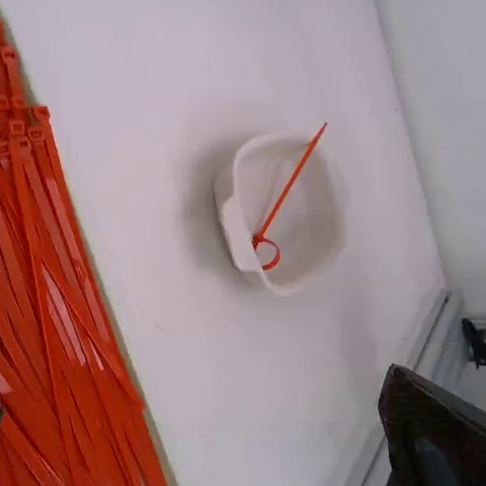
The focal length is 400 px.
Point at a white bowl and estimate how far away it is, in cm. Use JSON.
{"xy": [307, 228], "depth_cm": 46.1}
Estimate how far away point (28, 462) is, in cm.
20.6
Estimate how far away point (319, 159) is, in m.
0.442
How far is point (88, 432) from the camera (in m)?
0.236
